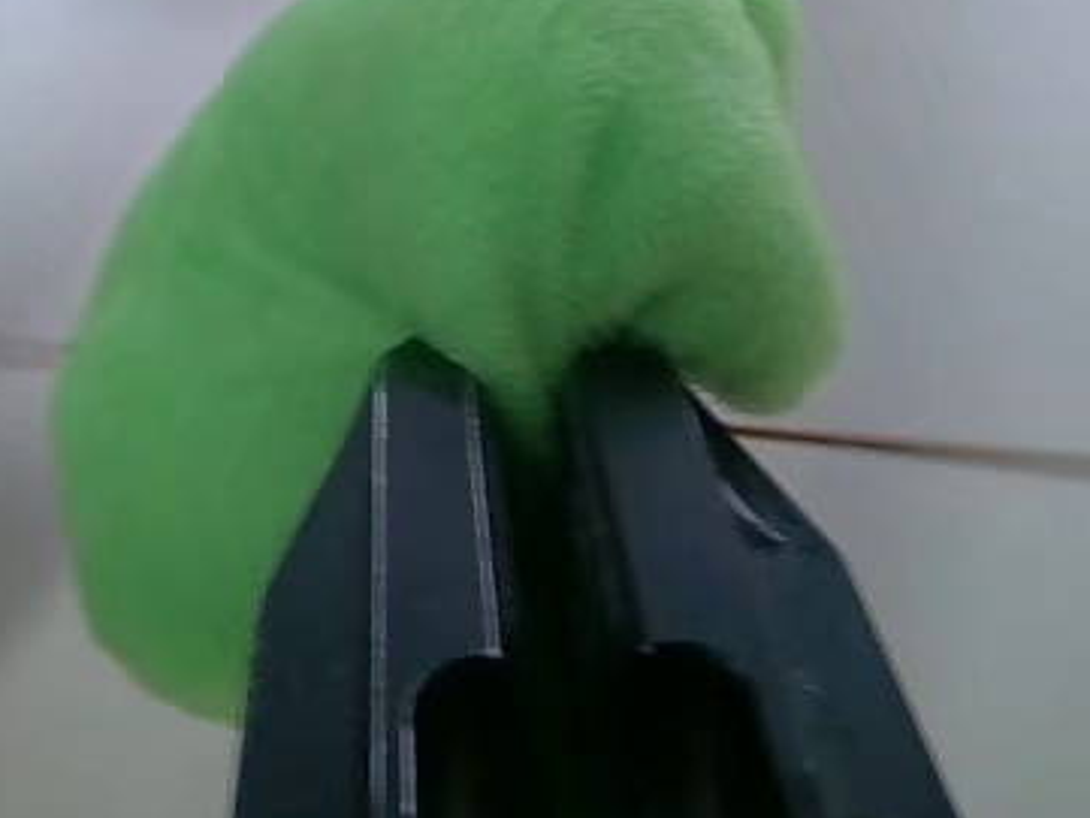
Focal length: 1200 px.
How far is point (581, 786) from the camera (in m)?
0.068
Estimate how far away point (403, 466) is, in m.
0.075
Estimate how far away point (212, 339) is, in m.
0.106
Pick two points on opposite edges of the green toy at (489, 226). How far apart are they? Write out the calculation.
Real size ≈ 7.7 cm
Edges: (65, 467), (798, 52)
Apparent size = √((798 - 65)² + (467 - 52)²) = 842 px
